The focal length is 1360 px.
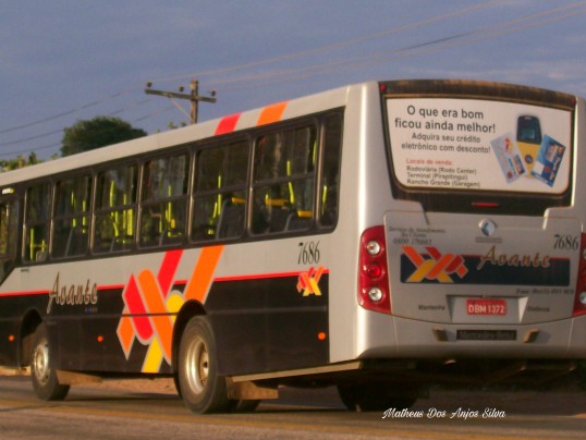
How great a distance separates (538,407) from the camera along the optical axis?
1813 centimetres

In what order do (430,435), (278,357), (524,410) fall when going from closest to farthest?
(430,435), (278,357), (524,410)

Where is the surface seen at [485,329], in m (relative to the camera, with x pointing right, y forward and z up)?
(1.86, 13.14, -1.06)

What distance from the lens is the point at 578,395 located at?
20.2 metres

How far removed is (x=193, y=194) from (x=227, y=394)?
2397mm

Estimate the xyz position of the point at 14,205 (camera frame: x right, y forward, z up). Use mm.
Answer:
(-4184, 20417, 221)

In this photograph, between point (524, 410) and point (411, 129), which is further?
point (524, 410)

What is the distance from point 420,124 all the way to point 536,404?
6930mm

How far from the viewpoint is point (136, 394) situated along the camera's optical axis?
22909mm

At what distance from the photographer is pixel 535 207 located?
13565mm

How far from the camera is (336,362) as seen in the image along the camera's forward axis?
13146 millimetres

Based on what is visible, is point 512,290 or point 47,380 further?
point 47,380

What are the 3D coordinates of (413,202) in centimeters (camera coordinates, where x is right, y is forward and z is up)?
(115, 1301, 17)

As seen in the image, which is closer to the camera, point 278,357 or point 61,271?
point 278,357

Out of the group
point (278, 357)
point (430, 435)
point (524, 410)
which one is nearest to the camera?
point (430, 435)

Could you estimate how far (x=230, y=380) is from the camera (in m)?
15.0

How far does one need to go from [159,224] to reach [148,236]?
11.6 inches

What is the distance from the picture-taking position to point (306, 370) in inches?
537

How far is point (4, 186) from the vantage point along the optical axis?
820 inches

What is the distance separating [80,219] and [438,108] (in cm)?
679

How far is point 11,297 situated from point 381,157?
8.93 metres

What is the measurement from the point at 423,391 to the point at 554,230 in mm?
3768

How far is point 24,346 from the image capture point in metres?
19.8
